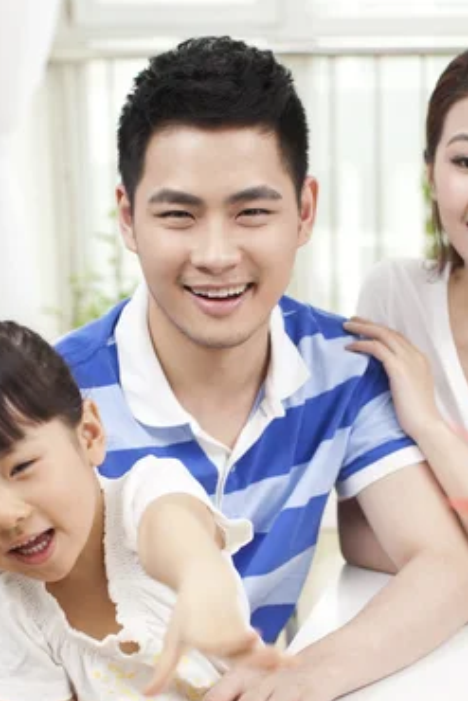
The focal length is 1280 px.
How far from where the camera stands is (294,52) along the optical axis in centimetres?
401

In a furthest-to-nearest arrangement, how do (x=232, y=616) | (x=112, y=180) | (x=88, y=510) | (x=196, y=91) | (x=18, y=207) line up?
(x=112, y=180), (x=18, y=207), (x=196, y=91), (x=88, y=510), (x=232, y=616)

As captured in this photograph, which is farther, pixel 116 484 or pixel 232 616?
pixel 116 484

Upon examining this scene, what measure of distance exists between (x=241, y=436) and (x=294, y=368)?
99 millimetres

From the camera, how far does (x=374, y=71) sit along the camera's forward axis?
4014 mm

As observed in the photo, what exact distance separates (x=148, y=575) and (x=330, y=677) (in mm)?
193

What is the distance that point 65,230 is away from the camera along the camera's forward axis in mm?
4232

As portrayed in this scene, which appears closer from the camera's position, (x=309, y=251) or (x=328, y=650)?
(x=328, y=650)

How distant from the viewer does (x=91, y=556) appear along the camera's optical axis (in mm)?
1044

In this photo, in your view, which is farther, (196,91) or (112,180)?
(112,180)

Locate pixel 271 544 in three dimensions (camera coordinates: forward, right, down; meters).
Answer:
(1.42, 0.04, 0.22)

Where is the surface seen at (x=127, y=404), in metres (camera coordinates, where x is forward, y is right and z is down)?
(1.39, -0.12, 0.06)

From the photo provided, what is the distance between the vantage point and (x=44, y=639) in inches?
40.5

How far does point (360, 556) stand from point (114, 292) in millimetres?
2775

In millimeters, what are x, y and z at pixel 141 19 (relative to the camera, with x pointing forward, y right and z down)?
(4052, -290, -1033)

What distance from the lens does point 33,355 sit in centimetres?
100

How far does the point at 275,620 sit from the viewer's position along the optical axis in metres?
1.51

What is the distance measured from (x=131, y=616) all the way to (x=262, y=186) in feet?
1.58

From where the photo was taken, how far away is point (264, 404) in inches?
55.5

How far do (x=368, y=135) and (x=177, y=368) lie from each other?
278 centimetres

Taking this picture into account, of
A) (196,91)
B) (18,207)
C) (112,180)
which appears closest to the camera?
(196,91)

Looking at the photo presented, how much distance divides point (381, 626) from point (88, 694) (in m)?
0.29

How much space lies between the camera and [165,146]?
131 centimetres
